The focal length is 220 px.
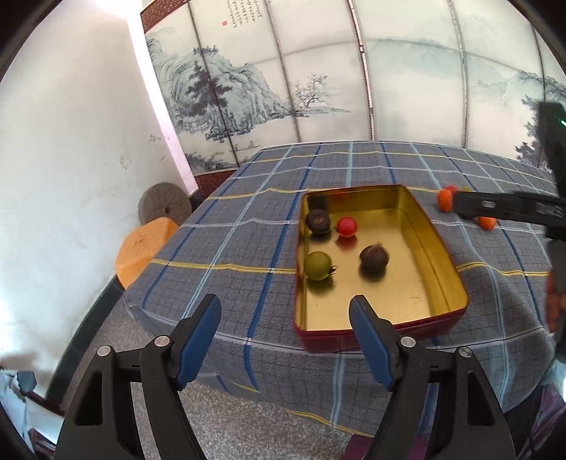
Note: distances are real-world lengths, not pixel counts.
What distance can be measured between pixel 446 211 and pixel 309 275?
281 mm

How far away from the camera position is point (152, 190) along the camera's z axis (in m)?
1.375

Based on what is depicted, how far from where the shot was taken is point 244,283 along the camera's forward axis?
0.298m

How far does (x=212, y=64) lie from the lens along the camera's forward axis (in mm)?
1012

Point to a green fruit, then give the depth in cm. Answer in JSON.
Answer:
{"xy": [317, 265], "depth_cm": 25.5}

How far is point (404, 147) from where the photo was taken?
22.18 inches

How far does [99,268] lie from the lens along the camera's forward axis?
108.2cm

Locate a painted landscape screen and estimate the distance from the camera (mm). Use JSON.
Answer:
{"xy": [318, 78], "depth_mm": 888}

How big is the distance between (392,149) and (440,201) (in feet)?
1.085

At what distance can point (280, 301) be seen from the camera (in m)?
0.263

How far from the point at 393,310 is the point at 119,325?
153.2 cm

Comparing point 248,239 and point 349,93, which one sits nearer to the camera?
point 248,239

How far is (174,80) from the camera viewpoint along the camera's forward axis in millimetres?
1122

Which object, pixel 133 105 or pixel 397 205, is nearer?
pixel 397 205

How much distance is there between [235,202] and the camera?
0.484m

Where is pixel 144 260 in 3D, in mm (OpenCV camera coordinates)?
(-527, 80, 698)

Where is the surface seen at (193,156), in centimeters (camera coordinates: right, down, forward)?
(-74.4, -67.4, 158.4)

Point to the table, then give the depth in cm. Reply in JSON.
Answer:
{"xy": [248, 219], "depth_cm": 41.6}

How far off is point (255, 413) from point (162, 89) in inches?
81.77

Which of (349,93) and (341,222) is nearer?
(341,222)
